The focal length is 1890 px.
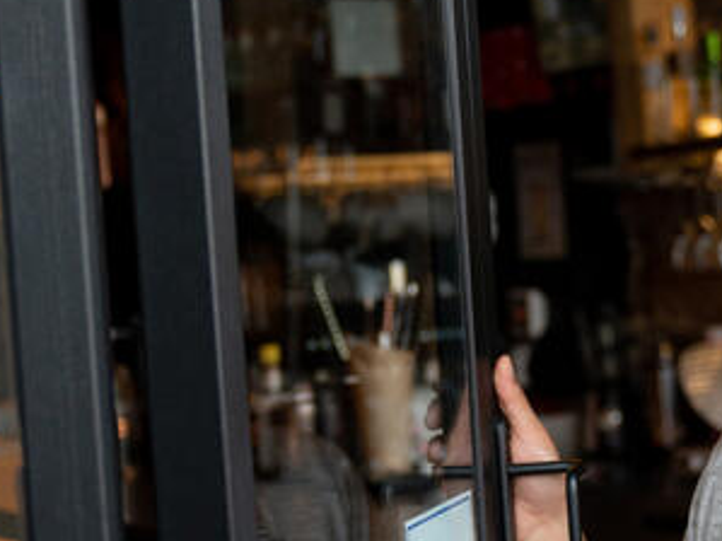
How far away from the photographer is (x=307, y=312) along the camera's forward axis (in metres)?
1.88

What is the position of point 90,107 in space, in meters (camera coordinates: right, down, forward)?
(-0.11, -0.07, 0.80)

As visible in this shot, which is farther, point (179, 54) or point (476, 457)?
point (476, 457)

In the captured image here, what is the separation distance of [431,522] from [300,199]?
0.64 meters

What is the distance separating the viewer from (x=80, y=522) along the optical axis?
809mm

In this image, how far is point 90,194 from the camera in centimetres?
79

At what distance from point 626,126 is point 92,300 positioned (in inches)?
161

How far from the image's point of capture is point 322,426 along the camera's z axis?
1.48 meters

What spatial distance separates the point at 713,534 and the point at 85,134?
0.89 metres

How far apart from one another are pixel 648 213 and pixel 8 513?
4136mm

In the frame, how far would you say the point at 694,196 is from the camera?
4639mm

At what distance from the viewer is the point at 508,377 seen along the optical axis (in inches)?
55.1

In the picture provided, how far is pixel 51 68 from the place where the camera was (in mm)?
785

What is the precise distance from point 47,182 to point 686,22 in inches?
157

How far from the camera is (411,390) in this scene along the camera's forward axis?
1.62 meters

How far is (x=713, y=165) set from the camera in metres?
4.33

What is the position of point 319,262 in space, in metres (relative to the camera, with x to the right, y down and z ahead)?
(-0.04, -0.01, 1.97)

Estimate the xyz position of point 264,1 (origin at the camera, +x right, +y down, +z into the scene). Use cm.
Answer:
(-9, -26, 183)

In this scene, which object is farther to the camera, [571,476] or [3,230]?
[571,476]

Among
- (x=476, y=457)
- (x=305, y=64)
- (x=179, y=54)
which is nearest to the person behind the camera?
(x=179, y=54)

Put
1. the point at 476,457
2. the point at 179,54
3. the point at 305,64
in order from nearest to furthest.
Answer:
the point at 179,54, the point at 476,457, the point at 305,64

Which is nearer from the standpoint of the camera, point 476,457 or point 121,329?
point 121,329

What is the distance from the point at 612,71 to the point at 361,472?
357 centimetres
